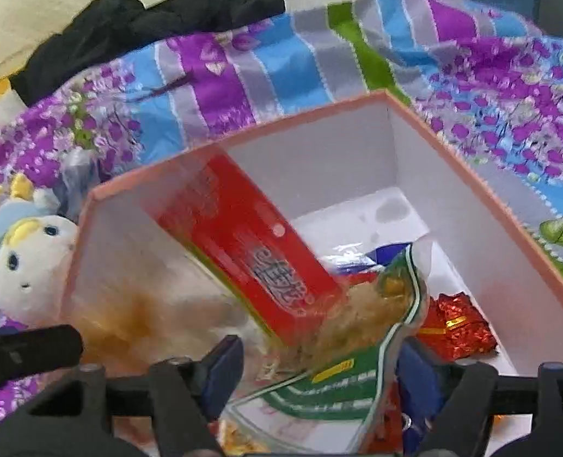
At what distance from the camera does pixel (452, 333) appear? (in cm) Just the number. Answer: 26
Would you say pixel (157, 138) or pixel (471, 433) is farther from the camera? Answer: pixel (157, 138)
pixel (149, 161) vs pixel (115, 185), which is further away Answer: pixel (149, 161)
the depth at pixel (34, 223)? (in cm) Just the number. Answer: 39
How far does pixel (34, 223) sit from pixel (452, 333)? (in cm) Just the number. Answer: 42
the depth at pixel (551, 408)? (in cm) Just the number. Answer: 6
